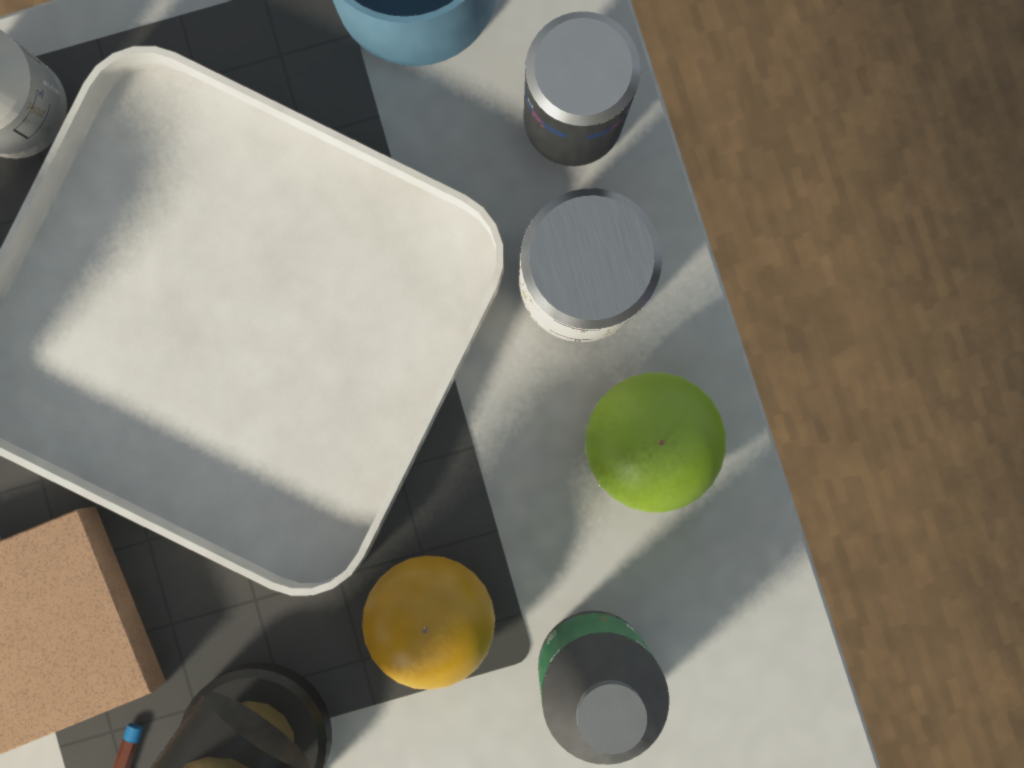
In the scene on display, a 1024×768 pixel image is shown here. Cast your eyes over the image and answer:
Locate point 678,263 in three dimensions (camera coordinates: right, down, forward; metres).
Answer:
(0.088, -0.064, 0.957)

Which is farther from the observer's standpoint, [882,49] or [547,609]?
[882,49]

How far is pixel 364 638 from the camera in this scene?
3.002 feet

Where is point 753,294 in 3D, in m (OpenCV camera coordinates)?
(0.247, -0.091, 1.842)

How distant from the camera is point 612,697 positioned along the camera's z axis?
774 mm

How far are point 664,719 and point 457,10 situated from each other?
0.35 metres

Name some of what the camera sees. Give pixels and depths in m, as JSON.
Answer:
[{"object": "can", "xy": [588, 264], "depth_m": 0.835}, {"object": "bottle", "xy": [601, 688], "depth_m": 0.774}]

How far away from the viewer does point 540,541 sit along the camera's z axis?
95.3cm

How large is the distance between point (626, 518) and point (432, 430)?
4.44 inches

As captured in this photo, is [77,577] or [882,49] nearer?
[77,577]

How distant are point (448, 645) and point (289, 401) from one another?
160 mm

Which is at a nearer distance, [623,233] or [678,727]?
[623,233]

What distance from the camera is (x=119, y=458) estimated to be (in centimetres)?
95.0

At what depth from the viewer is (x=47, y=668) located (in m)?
0.91

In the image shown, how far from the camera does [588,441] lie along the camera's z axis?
913 millimetres

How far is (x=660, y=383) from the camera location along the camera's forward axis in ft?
2.96

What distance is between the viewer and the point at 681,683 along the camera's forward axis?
95.1 centimetres

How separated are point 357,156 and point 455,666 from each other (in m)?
0.27
